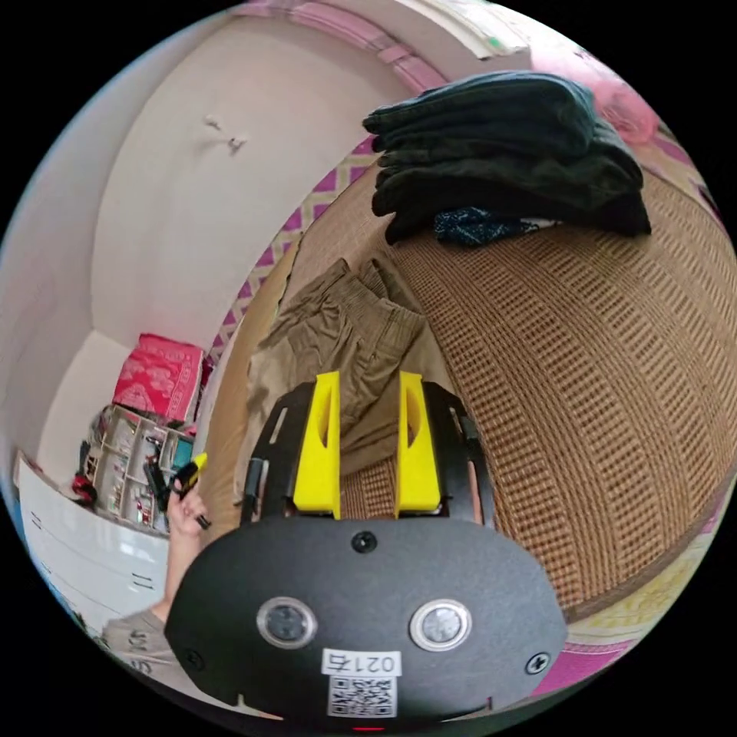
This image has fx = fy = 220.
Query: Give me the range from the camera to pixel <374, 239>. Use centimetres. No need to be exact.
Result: About 62 centimetres.
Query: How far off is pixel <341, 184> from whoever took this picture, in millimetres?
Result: It's about 1369 millimetres away.
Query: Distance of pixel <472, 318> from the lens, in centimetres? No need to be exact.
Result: Around 29 centimetres.
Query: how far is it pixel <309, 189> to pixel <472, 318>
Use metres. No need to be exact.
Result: approx 1.96 metres
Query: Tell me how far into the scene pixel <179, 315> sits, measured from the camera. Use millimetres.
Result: Roughly 2022 millimetres.
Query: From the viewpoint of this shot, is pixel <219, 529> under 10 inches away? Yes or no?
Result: no
